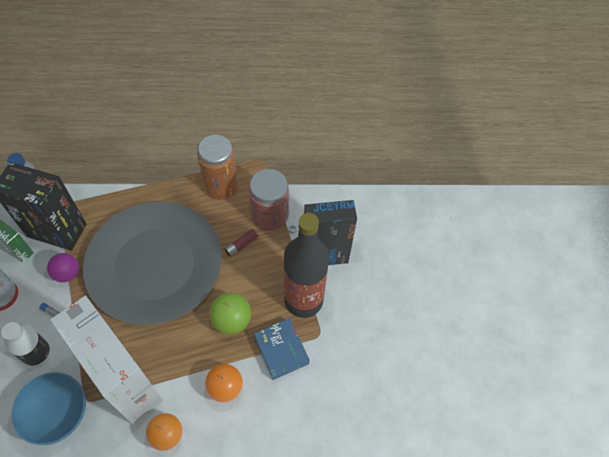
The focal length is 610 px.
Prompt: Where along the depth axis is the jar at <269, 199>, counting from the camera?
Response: 1.150 m

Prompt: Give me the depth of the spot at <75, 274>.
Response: 1.165 m

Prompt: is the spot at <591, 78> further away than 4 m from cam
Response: no

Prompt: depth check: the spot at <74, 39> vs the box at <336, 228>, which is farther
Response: the spot at <74, 39>

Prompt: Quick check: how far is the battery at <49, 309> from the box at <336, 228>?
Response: 0.558 m

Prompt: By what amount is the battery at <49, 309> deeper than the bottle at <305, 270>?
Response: 0.153 m

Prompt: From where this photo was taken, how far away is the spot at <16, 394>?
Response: 1.078 m

